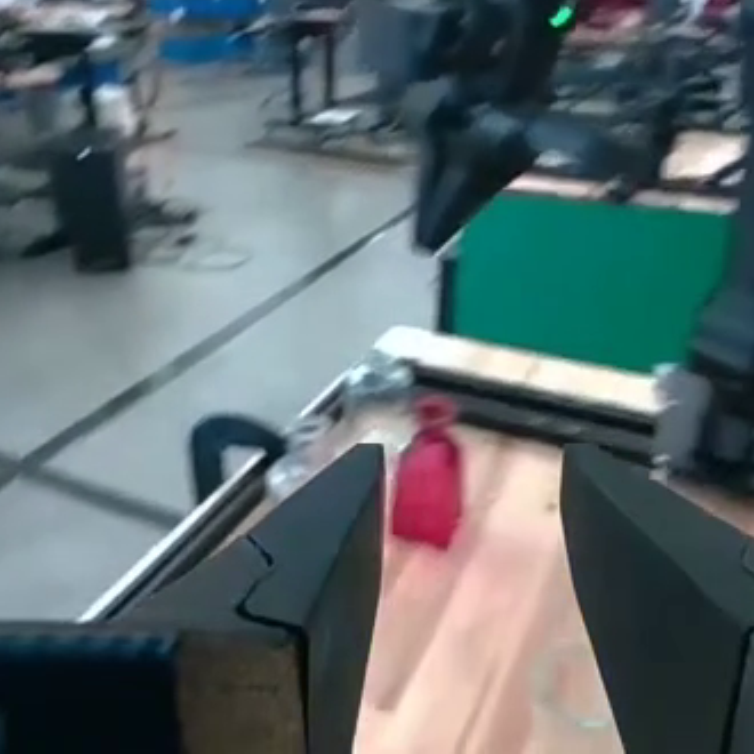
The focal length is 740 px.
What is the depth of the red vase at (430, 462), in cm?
59.3
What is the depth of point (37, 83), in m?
3.605
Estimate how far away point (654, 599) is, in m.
0.075
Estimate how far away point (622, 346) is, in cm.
167.2
